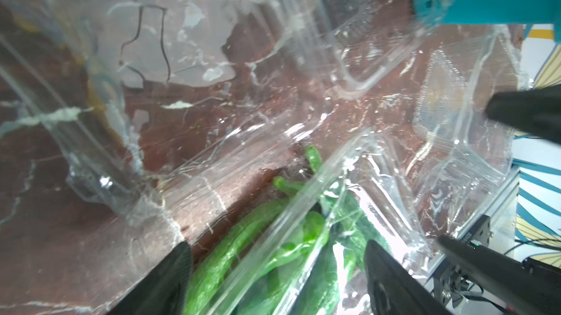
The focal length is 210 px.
Question: How far forward is the pepper at column 206, row 280, measured from the fingertips along where the gripper points in mm?
Answer: Around 20 millimetres

Question: How much should the hand move in the plane at right angles to the fingers to point right at the pepper at column 206, row 280 in mm?
Answer: Left by 47 millimetres / down by 58 millimetres

